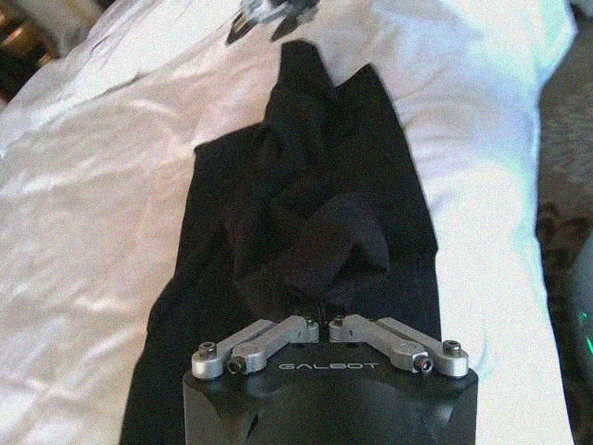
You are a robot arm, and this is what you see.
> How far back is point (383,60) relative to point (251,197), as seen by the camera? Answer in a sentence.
Depth-wise, point (383,60) exceeds point (251,197) by 11.8 cm.
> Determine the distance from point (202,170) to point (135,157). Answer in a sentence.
The distance from point (202,170) to point (135,157) is 30.4 cm.
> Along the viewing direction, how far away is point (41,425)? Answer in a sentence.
The z-distance from the camera to point (41,425) is 39.3 cm.
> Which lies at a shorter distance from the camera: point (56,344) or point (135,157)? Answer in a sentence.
Of point (56,344) and point (135,157), nearest the camera position is point (56,344).
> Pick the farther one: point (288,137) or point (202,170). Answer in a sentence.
As for point (288,137) and point (202,170), the farther away is point (202,170).
